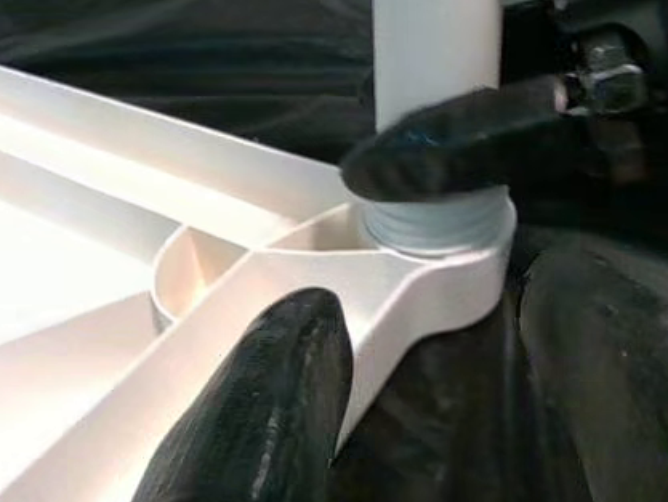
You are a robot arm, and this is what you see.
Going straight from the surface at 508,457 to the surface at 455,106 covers 9.5 centimeters.
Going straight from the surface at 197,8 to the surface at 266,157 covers 19.7 centimeters.
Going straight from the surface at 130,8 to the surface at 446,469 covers 32.6 centimeters.
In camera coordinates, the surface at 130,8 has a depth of 38.4 centimeters.
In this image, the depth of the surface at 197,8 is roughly 37.9 centimeters.
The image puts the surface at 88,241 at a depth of 23.7 centimeters.
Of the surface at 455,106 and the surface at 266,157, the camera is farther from the surface at 266,157.
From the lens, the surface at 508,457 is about 17.4 centimeters away.
